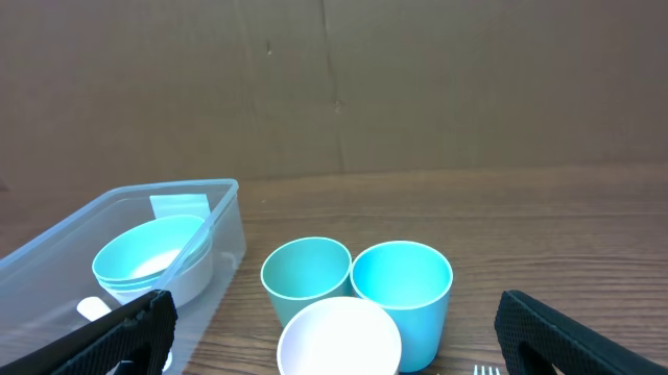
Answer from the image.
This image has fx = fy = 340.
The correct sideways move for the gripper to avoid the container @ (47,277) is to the right.
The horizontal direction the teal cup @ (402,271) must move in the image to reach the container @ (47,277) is left.
